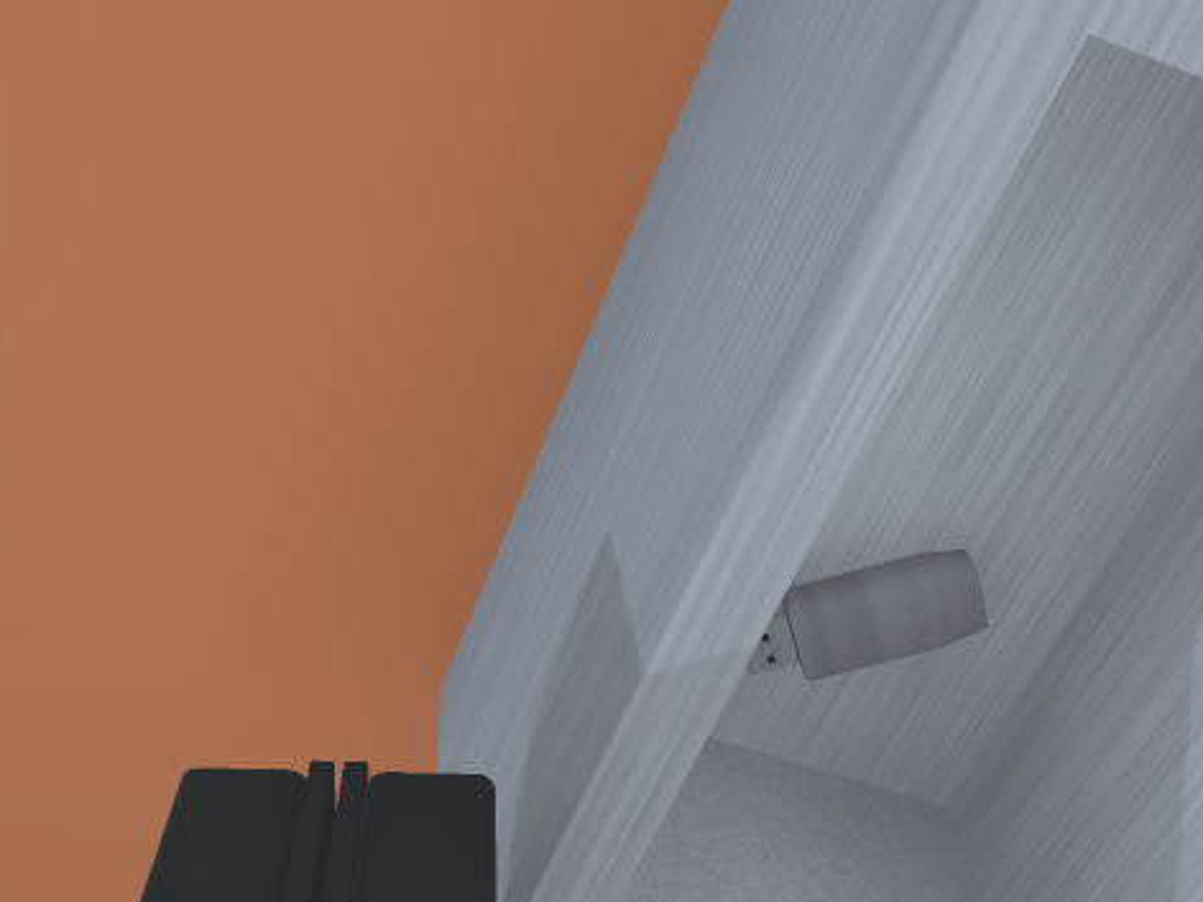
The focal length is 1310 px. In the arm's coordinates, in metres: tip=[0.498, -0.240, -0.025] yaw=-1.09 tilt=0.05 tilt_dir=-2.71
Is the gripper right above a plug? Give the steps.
Plug: pixel (874, 614)
Going straight down, the gripper lands at: (390, 499)
Error right in the image: about 0.065 m
Error up in the image: about -0.009 m
Image right, in the arm's axes = (cos(yaw), sin(yaw)) = (cos(-1.09), sin(-1.09)) = (0.462, -0.887)
Image up, in the arm's axes = (-sin(yaw), cos(yaw)) = (0.887, 0.462)
Move = error right * image right + error up * image up = 0.065 * (0.462, -0.887) + (-0.009) * (0.887, 0.462) = (0.022, -0.062) m
Goal = tip + move = (0.498, -0.240) + (0.022, -0.062) = (0.520, -0.302) m
Distance to move = sqrt(0.022^2 + (-0.062)^2) = 0.066 m
Lined up (within 0.02 m)? 0.066 >= 0.02, so no
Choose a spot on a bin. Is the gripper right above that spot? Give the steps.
Bin: pixel (989, 448)
Going straight down, the gripper lands at: (390, 499)
Error right in the image: about 0.078 m
Error up in the image: about 0.011 m
Image right, in the arm's axes = (cos(yaw), sin(yaw)) = (cos(-1.09), sin(-1.09)) = (0.462, -0.887)
Image up, in the arm's axes = (-sin(yaw), cos(yaw)) = (0.887, 0.462)
Move = error right * image right + error up * image up = 0.078 * (0.462, -0.887) + 0.011 * (0.887, 0.462) = (0.046, -0.064) m
Goal = tip + move = (0.498, -0.240) + (0.046, -0.064) = (0.544, -0.304) m
Distance to move = sqrt(0.046^2 + (-0.064)^2) = 0.079 m
Lined up (within 0.02 m)? 0.079 >= 0.02, so no
